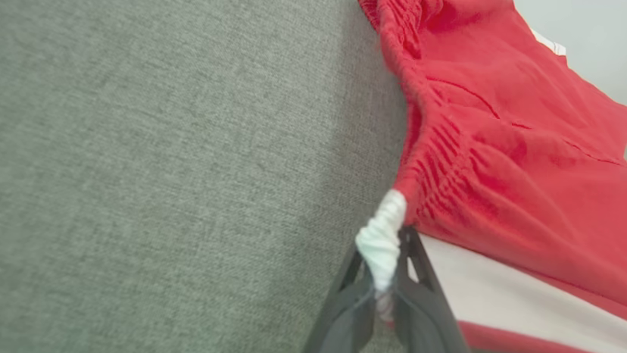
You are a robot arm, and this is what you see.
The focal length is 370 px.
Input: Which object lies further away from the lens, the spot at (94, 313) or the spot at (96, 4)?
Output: the spot at (96, 4)
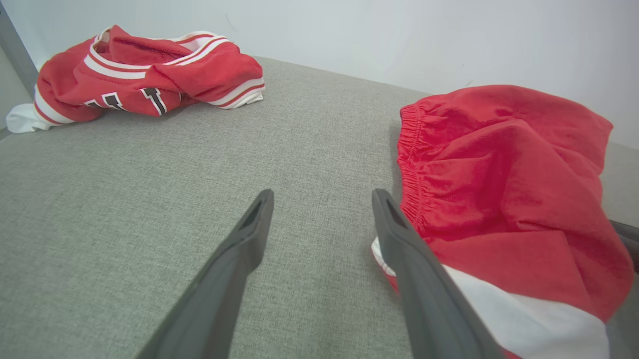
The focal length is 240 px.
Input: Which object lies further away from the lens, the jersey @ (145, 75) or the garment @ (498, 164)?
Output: the jersey
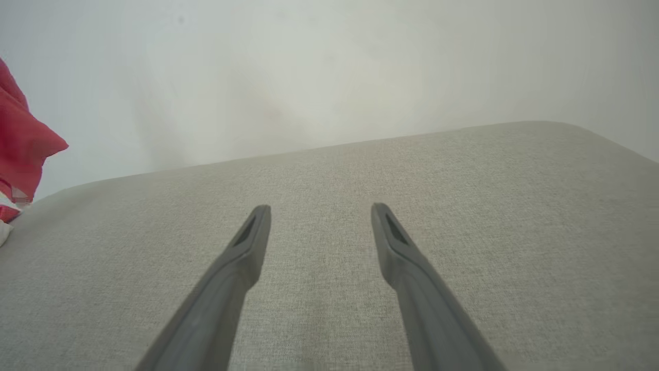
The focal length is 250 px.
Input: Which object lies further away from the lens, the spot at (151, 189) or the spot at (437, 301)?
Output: the spot at (151, 189)
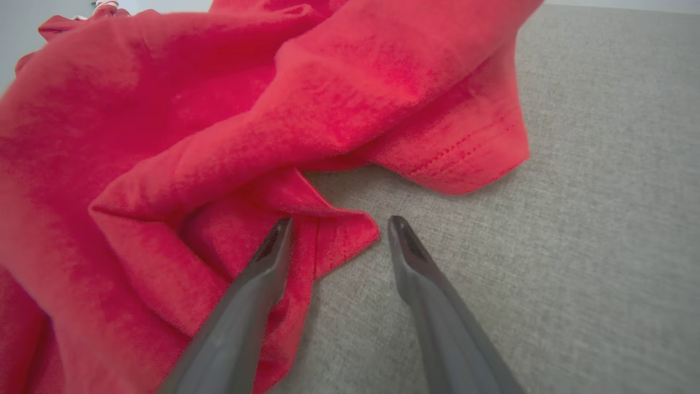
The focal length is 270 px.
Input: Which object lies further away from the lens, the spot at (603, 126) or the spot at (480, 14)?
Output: the spot at (603, 126)
